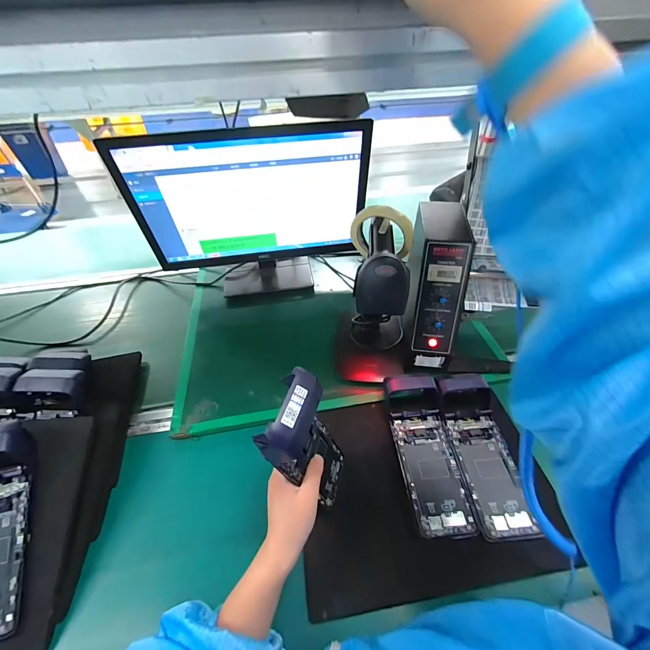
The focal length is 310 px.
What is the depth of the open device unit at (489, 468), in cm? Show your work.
Opposite edges: (454, 375), (513, 539)
Real size: about 25.1 cm
Apparent size = sqrt((513 - 454)^2 + (539 - 375)^2) = 174 px
Distance = focal length * real size / apparent size = 310 * 25.1 / 174 = 44.7 cm
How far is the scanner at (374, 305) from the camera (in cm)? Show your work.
Opposite edges: (379, 205), (368, 383)
Real size: about 29.0 cm
Apparent size = sqrt((379 - 368)^2 + (383 - 205)^2) = 178 px
Distance = focal length * real size / apparent size = 310 * 29.0 / 178 = 50.5 cm
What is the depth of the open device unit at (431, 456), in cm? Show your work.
Opposite edges: (403, 375), (450, 537)
Real size: about 24.3 cm
Apparent size = sqrt((450 - 403)^2 + (537 - 375)^2) = 169 px
Distance = focal length * real size / apparent size = 310 * 24.3 / 169 = 44.6 cm
